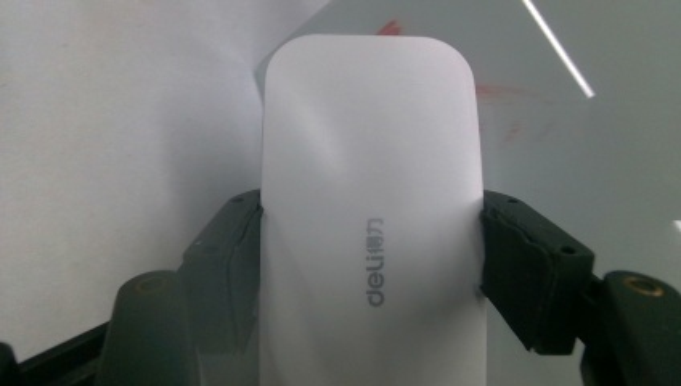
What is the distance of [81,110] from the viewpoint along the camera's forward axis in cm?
12.3

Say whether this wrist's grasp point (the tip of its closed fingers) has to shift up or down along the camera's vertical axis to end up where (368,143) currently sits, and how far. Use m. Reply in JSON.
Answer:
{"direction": "up", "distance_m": 0.018}

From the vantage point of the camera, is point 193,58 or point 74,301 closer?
point 74,301

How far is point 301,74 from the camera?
0.09 meters

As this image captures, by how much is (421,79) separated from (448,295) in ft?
0.17

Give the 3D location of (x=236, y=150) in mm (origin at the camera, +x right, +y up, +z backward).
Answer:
(-44, 18, -150)

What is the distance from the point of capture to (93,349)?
61 millimetres

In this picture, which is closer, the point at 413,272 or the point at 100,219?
the point at 413,272

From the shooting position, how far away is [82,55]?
13.1cm

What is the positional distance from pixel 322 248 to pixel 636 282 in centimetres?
5.8

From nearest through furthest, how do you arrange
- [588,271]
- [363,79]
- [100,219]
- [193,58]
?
[588,271], [363,79], [100,219], [193,58]

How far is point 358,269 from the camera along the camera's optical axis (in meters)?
0.07

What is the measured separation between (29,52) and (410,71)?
13.2cm

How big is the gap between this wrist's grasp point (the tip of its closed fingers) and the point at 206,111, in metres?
0.09

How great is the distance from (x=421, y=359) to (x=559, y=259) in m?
0.04

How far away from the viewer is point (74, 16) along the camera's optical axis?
0.445ft

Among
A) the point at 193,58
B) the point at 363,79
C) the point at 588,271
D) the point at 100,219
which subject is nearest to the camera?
the point at 588,271

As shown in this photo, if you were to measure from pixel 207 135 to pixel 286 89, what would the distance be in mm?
74

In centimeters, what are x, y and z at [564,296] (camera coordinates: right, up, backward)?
(4.2, -1.9, -6.4)

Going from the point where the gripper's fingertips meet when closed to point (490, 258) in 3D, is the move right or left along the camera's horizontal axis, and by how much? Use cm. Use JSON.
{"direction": "right", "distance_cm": 2.5}

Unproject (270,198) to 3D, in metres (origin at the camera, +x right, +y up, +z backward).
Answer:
(-0.016, -0.001, -0.079)

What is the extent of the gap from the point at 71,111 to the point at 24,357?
78mm

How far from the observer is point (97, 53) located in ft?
0.44

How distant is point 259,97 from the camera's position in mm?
170

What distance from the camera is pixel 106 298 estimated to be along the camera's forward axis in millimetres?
104

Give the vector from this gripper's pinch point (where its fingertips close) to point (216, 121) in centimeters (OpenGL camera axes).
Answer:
(-6.2, 3.7, -3.9)

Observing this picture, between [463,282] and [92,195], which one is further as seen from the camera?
[92,195]
